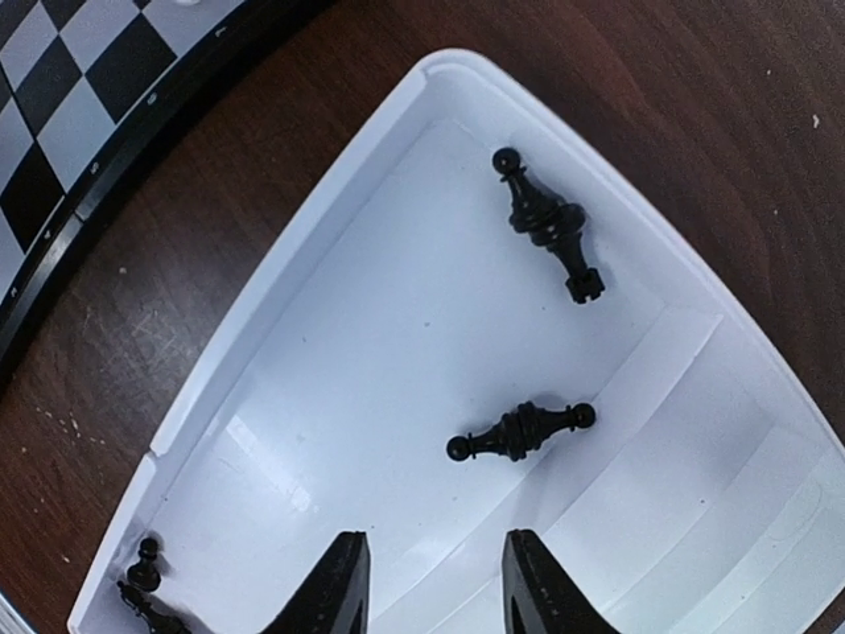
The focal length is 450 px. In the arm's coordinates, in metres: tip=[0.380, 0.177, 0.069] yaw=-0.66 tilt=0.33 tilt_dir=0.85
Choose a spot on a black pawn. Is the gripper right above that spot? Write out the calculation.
Black pawn: pixel (141, 575)
Going straight down, the gripper lands at: (432, 463)
Offset right in the picture ≈ -0.126 m
Offset up in the picture ≈ -0.059 m
Picture right, in the arm's axes = (cos(yaw), sin(yaw)) = (cos(-0.66), sin(-0.66)) = (0.790, -0.613)
Picture up, in the arm's axes = (-sin(yaw), cos(yaw)) = (0.613, 0.790)
Move = offset right × picture right + offset up × picture up = -0.126 × (0.790, -0.613) + (-0.059) × (0.613, 0.790) = (-0.136, 0.031) m
New position = tip + move = (0.380, 0.177) + (-0.136, 0.031) = (0.244, 0.208) m
Length of the move = √((-0.136)² + 0.031²) = 0.139 m
Lined up (within 0.02 m)? 0.139 ≥ 0.02, so no
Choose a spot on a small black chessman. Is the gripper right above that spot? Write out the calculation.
Small black chessman: pixel (552, 221)
Going straight down, the gripper lands at: (432, 463)
Offset right in the picture ≈ 0.035 m
Offset up in the picture ≈ 0.078 m
Picture right, in the arm's axes = (cos(yaw), sin(yaw)) = (cos(-0.66), sin(-0.66)) = (0.790, -0.613)
Picture up, in the arm's axes = (-sin(yaw), cos(yaw)) = (0.613, 0.790)
Move = offset right × picture right + offset up × picture up = 0.035 × (0.790, -0.613) + 0.078 × (0.613, 0.790) = (0.075, 0.040) m
New position = tip + move = (0.380, 0.177) + (0.075, 0.040) = (0.455, 0.217) m
Length of the move = √(0.075² + 0.040²) = 0.085 m
Lined up (within 0.02 m)? 0.085 ≥ 0.02, so no
